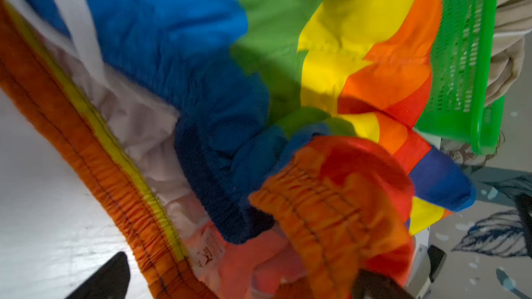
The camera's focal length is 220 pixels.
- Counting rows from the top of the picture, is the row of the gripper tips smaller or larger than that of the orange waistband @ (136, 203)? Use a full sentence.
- The row number is larger for the gripper tips.
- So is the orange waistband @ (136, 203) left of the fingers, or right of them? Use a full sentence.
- With the gripper as reference, the orange waistband @ (136, 203) sits to the left.
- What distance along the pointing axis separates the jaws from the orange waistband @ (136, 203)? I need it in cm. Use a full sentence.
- Along where the gripper points, the separation between its tips and the orange waistband @ (136, 203) is 4.7 cm.
